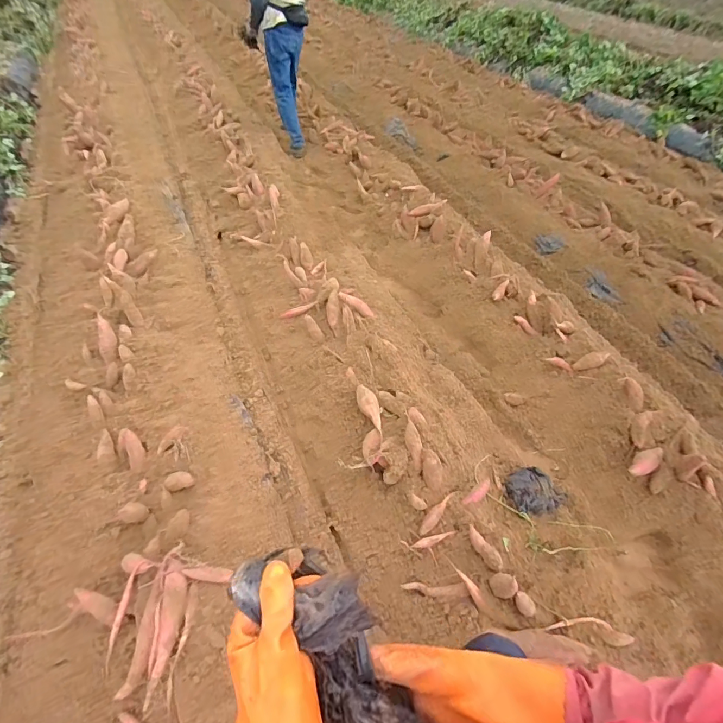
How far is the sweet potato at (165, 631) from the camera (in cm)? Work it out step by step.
Opposite edges: (176, 569), (146, 711)
Real size: about 37.1 cm
Apparent size = sqrt((176 - 146)^2 + (711 - 569)^2) = 145 px
Focal length: about 420 px
Distance from the camera = focal length * real size / apparent size = 420 * 37.1 / 145 = 107.5 cm
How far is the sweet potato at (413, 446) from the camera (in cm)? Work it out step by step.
Opposite edges: (406, 414), (420, 472)
Real size: about 21.1 cm
Apparent size = sqrt((420 - 406)^2 + (472 - 414)^2) = 60 px
Distance from the camera = focal length * real size / apparent size = 420 * 21.1 / 60 = 147.7 cm
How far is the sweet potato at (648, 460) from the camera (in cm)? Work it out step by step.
Opposite edges: (628, 467), (663, 458)
Real size: about 13.7 cm
Apparent size = sqrt((663 - 628)^2 + (467 - 458)^2) = 36 px
Distance from the camera = focal length * real size / apparent size = 420 * 13.7 / 36 = 159.8 cm
